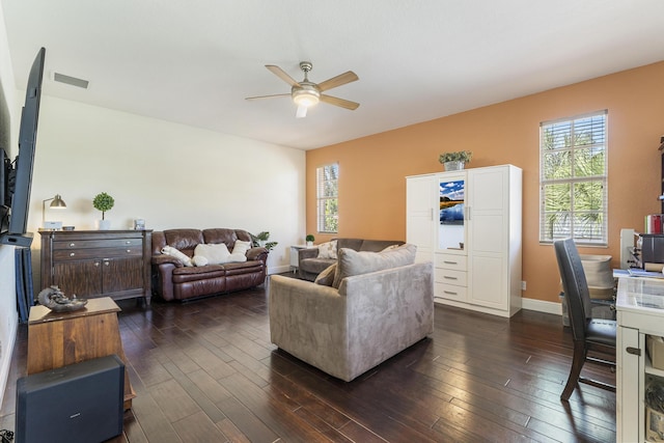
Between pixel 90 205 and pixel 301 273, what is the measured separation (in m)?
3.66

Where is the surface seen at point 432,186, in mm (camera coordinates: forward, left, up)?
(4480, -1498, 528)

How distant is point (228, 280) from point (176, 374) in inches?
98.0

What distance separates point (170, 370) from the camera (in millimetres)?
2428

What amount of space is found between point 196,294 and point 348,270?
311cm

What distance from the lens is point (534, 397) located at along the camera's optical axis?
2.05 metres

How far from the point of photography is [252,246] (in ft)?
19.3

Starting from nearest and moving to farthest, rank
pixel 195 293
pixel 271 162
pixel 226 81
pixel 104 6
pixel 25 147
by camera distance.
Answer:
1. pixel 25 147
2. pixel 104 6
3. pixel 226 81
4. pixel 195 293
5. pixel 271 162

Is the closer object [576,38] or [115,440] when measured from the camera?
[115,440]

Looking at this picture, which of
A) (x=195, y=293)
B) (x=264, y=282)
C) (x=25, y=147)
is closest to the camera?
(x=25, y=147)

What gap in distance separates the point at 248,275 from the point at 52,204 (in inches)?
108

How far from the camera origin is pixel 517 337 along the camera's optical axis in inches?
123

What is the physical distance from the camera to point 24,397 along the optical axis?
1.38 metres

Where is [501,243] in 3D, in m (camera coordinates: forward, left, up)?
(3.83, -2.17, -0.28)

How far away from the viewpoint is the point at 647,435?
1280 millimetres

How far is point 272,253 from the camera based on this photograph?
22.1 ft

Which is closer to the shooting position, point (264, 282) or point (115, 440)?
point (115, 440)

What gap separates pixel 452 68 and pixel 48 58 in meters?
4.31

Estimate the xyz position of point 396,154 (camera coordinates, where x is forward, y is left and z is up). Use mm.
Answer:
(5582, -1209, 1257)

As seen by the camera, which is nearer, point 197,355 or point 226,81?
point 197,355

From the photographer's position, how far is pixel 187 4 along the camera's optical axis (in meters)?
2.34

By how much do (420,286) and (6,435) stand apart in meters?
3.00

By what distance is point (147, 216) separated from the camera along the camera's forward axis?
501 centimetres
